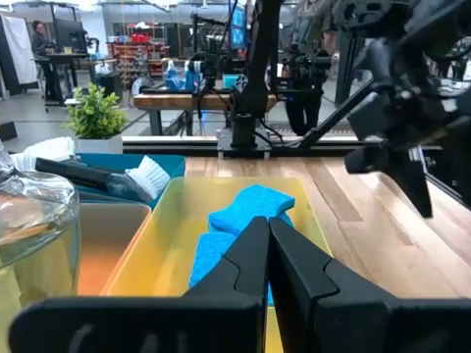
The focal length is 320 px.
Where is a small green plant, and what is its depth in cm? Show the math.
Pixel: (97, 121)
Opposite edges: (88, 138), (104, 97)
Apparent size = √((104 − 88)² + (138 − 97)²) = 44 px
True size ≈ 9.9 cm
Distance from the camera = focal length × true size ÷ apparent size = 320 × 9.9 ÷ 44 = 72.0 cm
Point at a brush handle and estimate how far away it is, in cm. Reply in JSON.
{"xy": [86, 176], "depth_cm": 50.1}
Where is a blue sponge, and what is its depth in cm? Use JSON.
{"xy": [258, 201], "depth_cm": 44.6}
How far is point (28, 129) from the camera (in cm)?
330.5
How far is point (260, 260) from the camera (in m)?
0.073
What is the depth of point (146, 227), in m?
0.345
